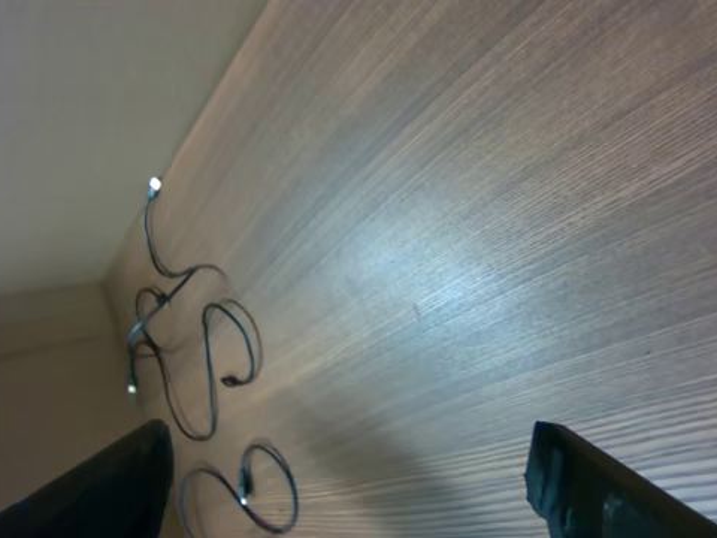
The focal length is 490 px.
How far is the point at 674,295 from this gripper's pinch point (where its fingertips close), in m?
0.29

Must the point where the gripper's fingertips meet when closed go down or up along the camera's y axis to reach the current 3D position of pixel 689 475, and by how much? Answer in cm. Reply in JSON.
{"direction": "down", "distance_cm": 10.2}

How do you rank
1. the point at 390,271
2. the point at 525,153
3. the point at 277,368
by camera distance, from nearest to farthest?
the point at 525,153 → the point at 390,271 → the point at 277,368

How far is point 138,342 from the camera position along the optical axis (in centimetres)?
91.6

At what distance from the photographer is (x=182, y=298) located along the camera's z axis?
0.77 metres

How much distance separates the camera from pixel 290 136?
53.7 cm

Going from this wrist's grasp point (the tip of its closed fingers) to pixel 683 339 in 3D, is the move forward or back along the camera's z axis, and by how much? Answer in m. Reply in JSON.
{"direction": "forward", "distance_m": 0.213}

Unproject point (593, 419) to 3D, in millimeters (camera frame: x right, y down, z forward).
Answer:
(173, 110, 354)

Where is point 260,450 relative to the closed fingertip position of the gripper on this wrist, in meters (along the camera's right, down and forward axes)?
(-0.136, 0.218, 0.577)

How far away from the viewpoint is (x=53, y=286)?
3.038ft

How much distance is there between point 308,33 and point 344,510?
0.53 meters

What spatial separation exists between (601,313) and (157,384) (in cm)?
77.9

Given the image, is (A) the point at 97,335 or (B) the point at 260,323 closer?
(B) the point at 260,323

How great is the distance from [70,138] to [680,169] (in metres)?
0.65

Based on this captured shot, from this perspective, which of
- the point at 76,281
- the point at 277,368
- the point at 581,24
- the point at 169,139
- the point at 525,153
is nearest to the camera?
the point at 581,24

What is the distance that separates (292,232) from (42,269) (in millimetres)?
569

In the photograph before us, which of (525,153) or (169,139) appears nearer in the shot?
(525,153)

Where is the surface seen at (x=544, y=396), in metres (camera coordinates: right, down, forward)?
(0.145, 0.100, 0.377)

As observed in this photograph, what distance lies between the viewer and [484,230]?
0.39 metres

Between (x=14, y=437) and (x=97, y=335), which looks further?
(x=97, y=335)

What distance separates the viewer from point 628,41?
0.30 metres

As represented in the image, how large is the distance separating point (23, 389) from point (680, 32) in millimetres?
1030

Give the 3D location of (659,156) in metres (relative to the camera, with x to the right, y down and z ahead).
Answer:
(0.190, -0.071, 0.303)

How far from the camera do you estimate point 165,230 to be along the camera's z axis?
2.541ft

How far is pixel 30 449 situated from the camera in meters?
0.82

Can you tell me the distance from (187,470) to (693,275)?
82.1 cm

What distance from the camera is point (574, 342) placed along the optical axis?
35.6 centimetres
